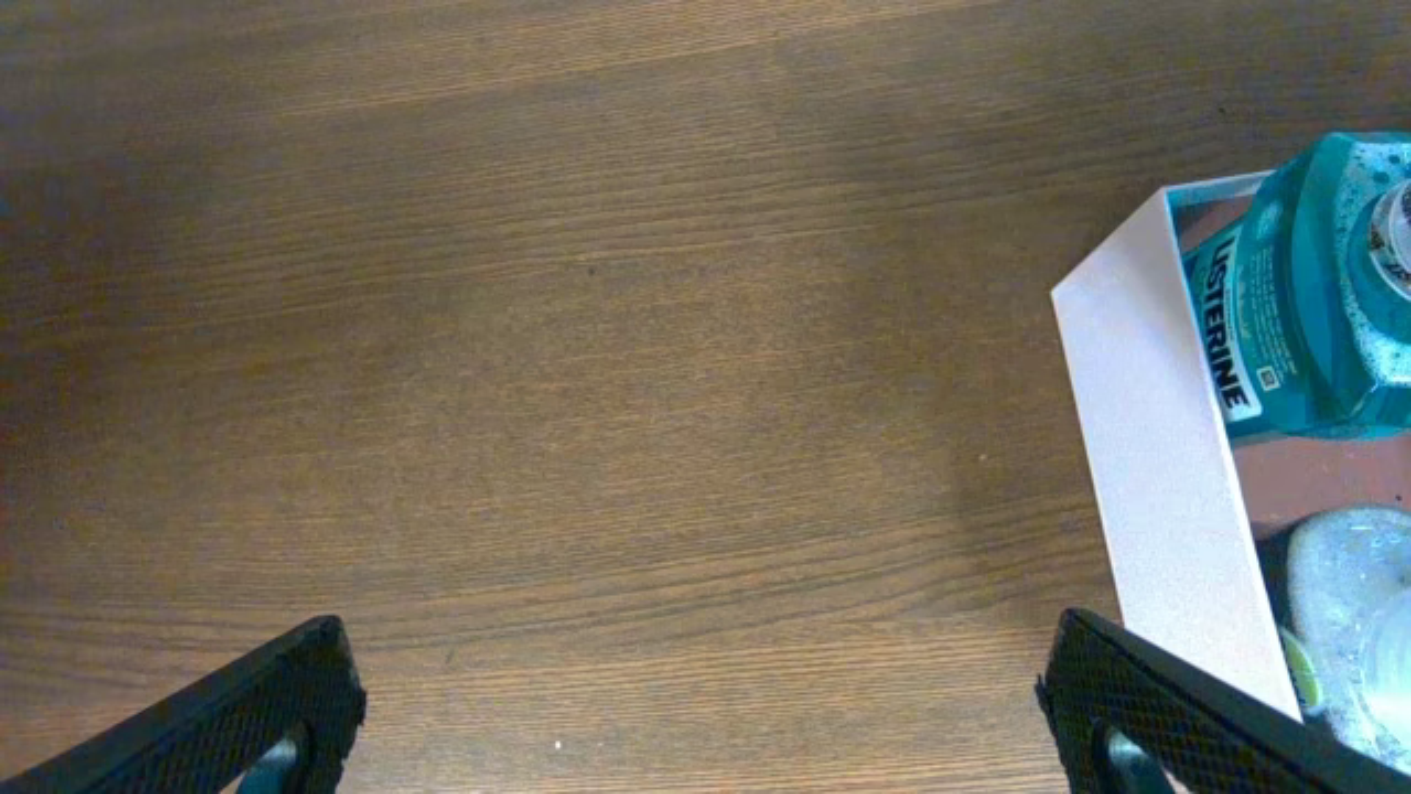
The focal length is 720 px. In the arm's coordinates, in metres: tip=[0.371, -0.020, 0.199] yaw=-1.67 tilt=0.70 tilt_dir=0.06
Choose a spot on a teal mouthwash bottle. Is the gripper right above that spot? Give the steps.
Teal mouthwash bottle: pixel (1301, 274)
Where the gripper would land: (767, 595)
Offset right in the image ≈ 0.139 m
Offset up in the image ≈ 0.083 m
Image right, in the arm's axes = (cos(yaw), sin(yaw)) = (cos(-1.67), sin(-1.67)) = (-0.099, -0.995)
Image up, in the arm's axes = (-sin(yaw), cos(yaw)) = (0.995, -0.099)
Move = offset right × image right + offset up × image up = 0.139 × (-0.099, -0.995) + 0.083 × (0.995, -0.099) = (0.069, -0.147) m
New position = tip + move = (0.371, -0.020) + (0.069, -0.147) = (0.440, -0.167) m
Length of the move = √(0.069² + (-0.147)²) = 0.162 m
Lined up (within 0.02 m)? 0.162 ≥ 0.02, so no
